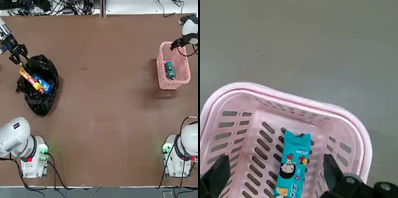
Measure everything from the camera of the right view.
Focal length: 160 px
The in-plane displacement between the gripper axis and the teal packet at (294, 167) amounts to 2 cm right and 8 cm down.
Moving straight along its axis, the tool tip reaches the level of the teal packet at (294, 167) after 12 cm.
